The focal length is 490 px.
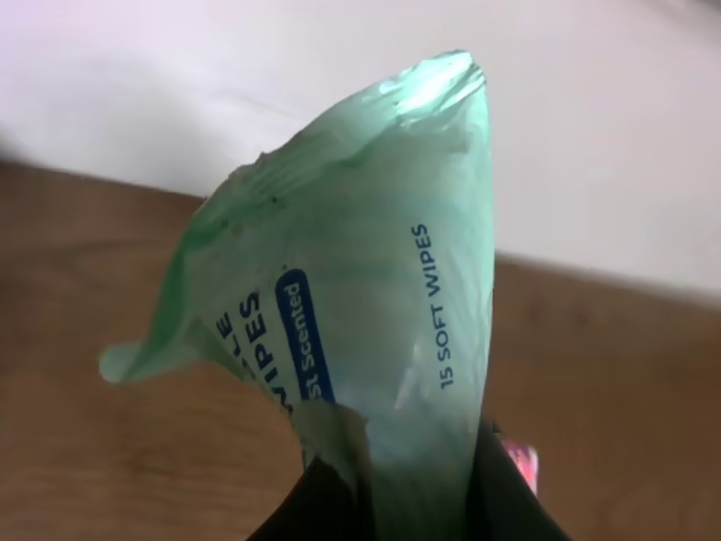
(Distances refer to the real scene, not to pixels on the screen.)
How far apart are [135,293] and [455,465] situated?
0.457 meters

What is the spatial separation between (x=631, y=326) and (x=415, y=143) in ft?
2.381

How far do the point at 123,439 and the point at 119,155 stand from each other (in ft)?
0.860

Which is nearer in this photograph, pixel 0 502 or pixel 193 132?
pixel 0 502

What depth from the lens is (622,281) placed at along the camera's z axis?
2.419ft

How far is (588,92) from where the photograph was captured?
1.450 feet

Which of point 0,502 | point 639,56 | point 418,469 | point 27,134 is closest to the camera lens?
point 418,469

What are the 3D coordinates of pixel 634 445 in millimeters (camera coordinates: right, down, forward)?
(341, 218, 577)

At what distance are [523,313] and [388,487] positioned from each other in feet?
1.957

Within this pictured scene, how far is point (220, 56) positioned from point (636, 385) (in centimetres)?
63.0

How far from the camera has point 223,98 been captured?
43.5 centimetres

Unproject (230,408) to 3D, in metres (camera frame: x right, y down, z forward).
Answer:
(-0.115, 0.123, 0.445)

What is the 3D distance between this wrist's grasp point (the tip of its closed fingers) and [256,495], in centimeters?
36.6

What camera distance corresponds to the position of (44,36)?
15.15 inches

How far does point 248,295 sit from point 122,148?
457mm

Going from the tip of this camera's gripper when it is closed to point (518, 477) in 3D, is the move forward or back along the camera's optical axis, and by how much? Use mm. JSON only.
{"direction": "back", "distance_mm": 28}

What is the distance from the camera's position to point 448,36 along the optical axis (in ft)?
1.288

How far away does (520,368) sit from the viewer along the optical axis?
0.578 meters

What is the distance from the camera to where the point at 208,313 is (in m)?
0.093

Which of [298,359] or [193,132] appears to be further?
[193,132]

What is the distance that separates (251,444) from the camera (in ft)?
1.425

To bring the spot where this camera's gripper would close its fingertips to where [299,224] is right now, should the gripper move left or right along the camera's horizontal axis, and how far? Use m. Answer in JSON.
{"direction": "left", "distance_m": 0.017}

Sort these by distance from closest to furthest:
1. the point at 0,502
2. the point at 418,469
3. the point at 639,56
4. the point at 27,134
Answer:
the point at 418,469
the point at 0,502
the point at 639,56
the point at 27,134

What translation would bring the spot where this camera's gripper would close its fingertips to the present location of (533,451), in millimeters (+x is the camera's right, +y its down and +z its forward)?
(180, 161, 415)

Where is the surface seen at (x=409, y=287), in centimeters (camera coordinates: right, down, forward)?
(0.8, 0.3, 7.8)

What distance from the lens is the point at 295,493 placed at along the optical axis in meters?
0.066

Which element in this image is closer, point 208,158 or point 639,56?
point 639,56
